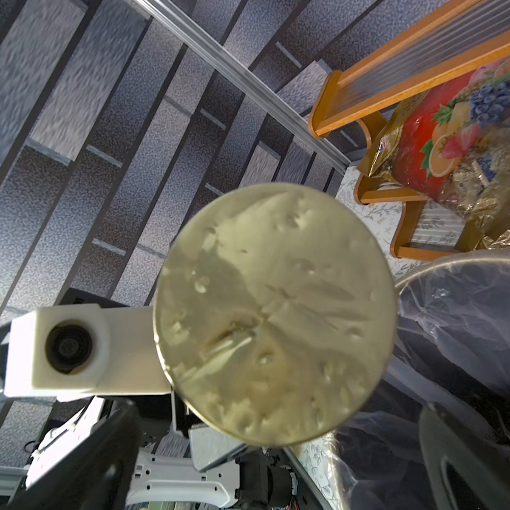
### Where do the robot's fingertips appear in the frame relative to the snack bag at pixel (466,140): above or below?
below

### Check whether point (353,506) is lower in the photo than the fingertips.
yes

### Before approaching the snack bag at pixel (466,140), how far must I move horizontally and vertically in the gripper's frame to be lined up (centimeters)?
21.5 centimeters to the right and 5.3 centimeters up

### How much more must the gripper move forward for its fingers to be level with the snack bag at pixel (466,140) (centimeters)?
28.7 centimeters

